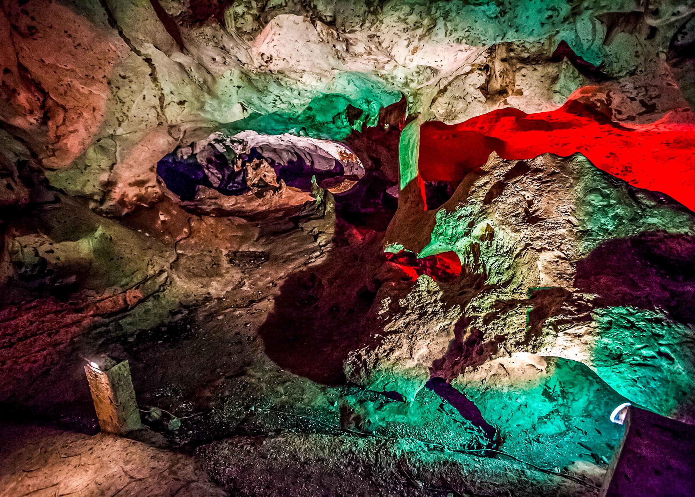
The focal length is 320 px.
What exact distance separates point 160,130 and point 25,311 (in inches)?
114

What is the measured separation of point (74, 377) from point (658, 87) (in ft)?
22.3

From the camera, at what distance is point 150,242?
16.8 ft

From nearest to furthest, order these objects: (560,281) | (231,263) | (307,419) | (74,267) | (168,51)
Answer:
(560,281) < (307,419) < (168,51) < (74,267) < (231,263)

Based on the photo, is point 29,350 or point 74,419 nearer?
point 74,419

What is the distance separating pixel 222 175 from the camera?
24.8ft

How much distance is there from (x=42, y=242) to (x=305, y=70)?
4.13 m

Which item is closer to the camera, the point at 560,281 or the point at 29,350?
the point at 560,281

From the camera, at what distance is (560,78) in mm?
3428

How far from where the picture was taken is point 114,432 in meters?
2.76

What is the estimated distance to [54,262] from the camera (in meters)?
4.42

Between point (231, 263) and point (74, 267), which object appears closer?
point (74, 267)

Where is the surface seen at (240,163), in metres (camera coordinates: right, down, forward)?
(-2.49, -1.98, 7.60)

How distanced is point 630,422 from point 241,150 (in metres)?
6.91

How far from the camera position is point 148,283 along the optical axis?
4852mm

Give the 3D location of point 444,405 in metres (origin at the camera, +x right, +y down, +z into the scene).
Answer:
(0.97, 1.56, 3.22)

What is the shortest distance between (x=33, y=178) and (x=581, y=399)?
22.1 feet

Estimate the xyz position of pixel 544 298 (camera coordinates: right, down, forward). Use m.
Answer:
(1.58, 0.40, 2.61)

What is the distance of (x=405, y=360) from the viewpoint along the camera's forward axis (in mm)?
3191

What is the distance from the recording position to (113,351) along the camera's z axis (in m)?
3.93

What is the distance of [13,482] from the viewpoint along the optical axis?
236 centimetres

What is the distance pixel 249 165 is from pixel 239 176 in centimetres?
36

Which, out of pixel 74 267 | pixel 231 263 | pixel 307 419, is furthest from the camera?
pixel 231 263
